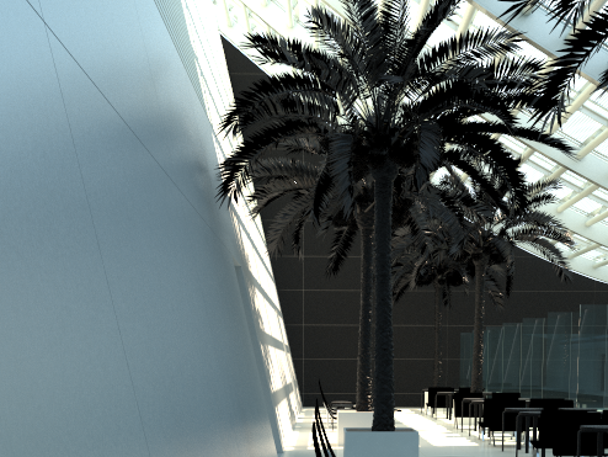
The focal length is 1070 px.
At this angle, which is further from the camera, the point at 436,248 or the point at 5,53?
the point at 436,248

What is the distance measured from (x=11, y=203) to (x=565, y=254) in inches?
1440

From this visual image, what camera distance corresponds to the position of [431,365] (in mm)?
39273

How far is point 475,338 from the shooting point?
2801cm

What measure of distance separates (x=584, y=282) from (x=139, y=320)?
35.1 meters

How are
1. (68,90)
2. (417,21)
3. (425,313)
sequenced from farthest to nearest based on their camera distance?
(425,313), (417,21), (68,90)

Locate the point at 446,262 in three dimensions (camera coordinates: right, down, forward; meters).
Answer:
(5.02, 1.19, 38.81)

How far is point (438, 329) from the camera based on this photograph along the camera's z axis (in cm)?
3629

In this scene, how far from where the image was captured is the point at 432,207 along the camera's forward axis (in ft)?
62.8

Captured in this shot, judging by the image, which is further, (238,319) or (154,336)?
(238,319)

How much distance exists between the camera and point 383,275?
49.2 feet

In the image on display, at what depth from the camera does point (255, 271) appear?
960 inches

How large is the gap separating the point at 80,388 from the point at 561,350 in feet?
64.0

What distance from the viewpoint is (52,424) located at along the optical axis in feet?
12.4

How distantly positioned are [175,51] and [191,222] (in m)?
4.38

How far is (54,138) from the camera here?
5.24 metres

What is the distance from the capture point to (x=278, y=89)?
49.6 ft

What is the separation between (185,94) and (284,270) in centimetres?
2500

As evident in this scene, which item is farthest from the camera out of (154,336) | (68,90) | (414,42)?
(414,42)

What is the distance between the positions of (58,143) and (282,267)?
113 feet

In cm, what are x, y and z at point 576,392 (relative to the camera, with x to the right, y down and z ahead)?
(562, 327, 2193)

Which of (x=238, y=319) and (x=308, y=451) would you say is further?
(x=308, y=451)

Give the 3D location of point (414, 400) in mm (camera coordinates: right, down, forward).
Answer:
(4035, 6144, 39128)
